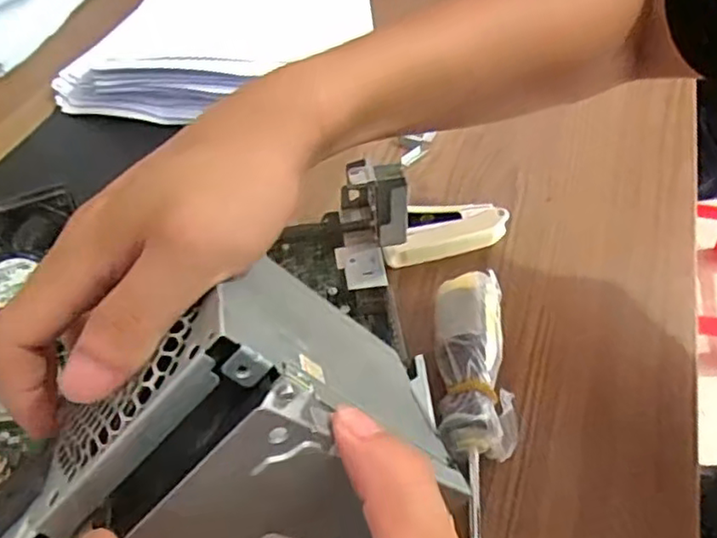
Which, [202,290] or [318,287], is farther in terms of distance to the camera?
[318,287]

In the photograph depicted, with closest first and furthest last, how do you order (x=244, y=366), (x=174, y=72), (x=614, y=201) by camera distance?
1. (x=244, y=366)
2. (x=614, y=201)
3. (x=174, y=72)

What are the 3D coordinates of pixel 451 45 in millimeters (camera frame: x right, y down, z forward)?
(41, -99, 286)

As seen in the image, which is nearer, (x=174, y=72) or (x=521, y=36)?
(x=521, y=36)

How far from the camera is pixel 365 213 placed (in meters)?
0.44

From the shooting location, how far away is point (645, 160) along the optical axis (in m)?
0.52

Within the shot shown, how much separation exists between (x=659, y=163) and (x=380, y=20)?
46.7 centimetres

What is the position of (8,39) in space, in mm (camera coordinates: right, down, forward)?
(-403, -263, 727)

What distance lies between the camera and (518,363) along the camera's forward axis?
1.294 feet

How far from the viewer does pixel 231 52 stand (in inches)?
39.19

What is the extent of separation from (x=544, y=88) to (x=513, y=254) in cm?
15.3

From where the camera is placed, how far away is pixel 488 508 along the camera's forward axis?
33.3cm

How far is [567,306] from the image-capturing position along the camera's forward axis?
0.43 metres

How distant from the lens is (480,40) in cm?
29.6

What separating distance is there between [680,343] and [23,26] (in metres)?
0.74

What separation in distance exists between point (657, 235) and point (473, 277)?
16.0cm

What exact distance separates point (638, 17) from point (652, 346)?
0.637 ft

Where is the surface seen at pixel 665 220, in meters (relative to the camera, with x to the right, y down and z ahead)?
(0.227, -0.036, 0.486)

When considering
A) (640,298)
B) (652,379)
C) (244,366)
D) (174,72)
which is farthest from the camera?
(174,72)

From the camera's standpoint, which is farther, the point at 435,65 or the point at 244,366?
the point at 435,65

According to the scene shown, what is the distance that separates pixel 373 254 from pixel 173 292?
22.2 centimetres

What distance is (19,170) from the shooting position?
55.8 centimetres

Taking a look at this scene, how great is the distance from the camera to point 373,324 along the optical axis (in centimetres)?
42.1
